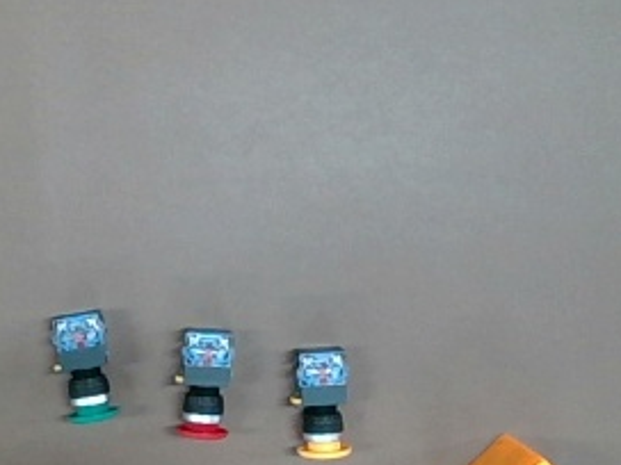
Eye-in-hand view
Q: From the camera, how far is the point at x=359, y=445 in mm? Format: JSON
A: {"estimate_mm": 659}
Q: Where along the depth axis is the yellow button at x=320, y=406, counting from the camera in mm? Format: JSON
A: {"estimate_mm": 632}
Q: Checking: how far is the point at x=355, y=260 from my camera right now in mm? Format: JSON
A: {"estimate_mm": 655}
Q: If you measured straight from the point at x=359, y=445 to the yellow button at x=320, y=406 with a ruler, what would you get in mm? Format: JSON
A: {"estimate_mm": 52}
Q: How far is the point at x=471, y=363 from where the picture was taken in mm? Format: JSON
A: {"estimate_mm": 669}
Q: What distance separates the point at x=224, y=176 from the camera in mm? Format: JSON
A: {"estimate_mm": 639}
